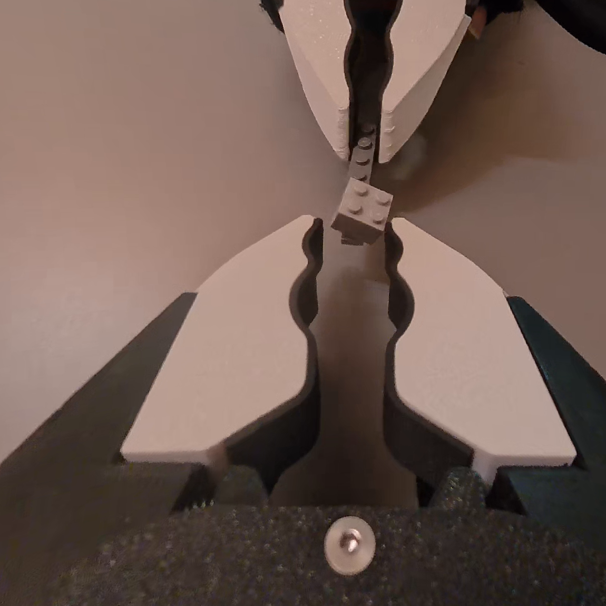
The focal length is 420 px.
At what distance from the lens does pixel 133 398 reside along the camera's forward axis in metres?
0.08

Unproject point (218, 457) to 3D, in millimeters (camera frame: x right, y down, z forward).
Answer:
(-12, 22, 67)

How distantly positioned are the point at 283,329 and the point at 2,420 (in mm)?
114

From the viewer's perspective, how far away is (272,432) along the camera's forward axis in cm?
7.1

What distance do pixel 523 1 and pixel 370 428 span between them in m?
0.24

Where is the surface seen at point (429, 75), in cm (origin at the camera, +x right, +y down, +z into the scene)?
(4.3, -7.7, 13.1)

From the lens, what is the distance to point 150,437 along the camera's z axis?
0.231 feet

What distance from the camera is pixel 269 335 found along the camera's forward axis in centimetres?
8.6

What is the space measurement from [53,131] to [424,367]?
0.607 ft

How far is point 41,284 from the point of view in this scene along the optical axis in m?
0.17

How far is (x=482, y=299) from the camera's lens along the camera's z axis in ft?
0.29

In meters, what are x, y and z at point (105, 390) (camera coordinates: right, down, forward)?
(-0.032, 0.014, 0.078)

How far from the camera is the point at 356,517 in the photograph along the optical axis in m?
0.06

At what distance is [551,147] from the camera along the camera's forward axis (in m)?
0.18

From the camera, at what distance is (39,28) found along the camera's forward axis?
20.1cm
